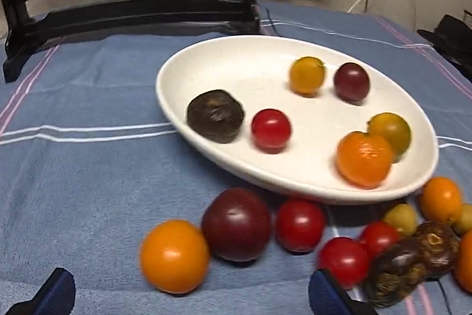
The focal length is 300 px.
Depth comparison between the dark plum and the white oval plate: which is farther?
The farther one is the white oval plate.

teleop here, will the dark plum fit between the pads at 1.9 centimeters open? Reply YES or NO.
NO.

